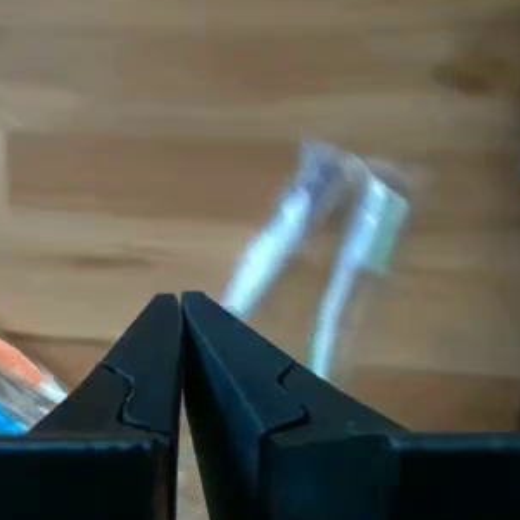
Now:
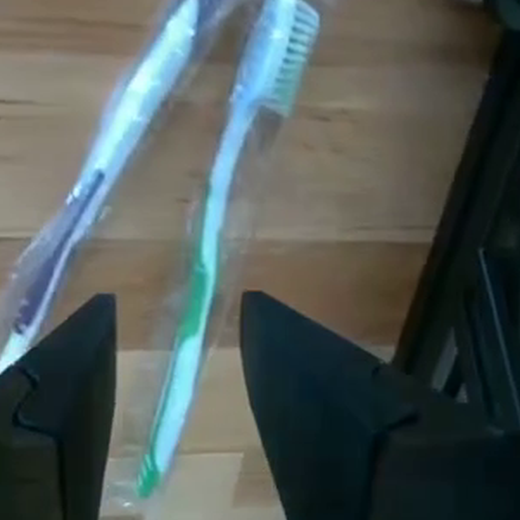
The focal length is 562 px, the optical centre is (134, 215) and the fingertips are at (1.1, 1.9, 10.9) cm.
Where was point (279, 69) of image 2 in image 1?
[371, 241]
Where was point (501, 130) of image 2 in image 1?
out of view
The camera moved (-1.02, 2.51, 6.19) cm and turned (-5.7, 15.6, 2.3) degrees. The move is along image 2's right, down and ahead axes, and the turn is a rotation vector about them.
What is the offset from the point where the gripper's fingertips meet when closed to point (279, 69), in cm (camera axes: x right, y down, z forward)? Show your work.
Match in image 1: (371, 241)
Lens distortion: small
Corrected for the turn = (371, 241) rotated by (5.7, -15.6, -2.3) degrees = (205, 179)
Parallax in y = 179 - 69 = 110 px
Pixels from centre = 179 - 215 = -36 px
Depth = (focal length · move down - pixels from centre · move ahead) / parallax = (562 · 2.51 - (-36) · 6.19) / 110 = (1410.62 - (-222.84)) / 110 = 1633.46 / 110 = 14.8 cm
Right of the camera = (x - centre x) · depth / focal length = (279 - 134) · 14.8 / 562 = 3.8 cm
Down from the camera = (y - centre y) · depth / focal length = (69 - 215) · 14.8 / 562 = -3.8 cm
Offset = (right, down, depth) - fingertips = (3.8, -3.8, 14.8) - (1.1, 1.9, 10.9) = (2.7, -5.7, 3.9) cm
Would the fingertips close on that exact spot? no
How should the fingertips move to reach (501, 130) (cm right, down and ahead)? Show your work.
Match in image 1: out of view, so can't triangulate
Estimated depth ≈ 16.0 cm
Right of the camera ≈ 10.6 cm
Down from the camera ≈ -2.5 cm
Offset = (right, down, depth) - fingertips = (10.6, -2.5, 16.0) - (1.1, 1.9, 10.9) = (9.5, -4.4, 5.1) cm
Would the fingertips close on that exact spot? no
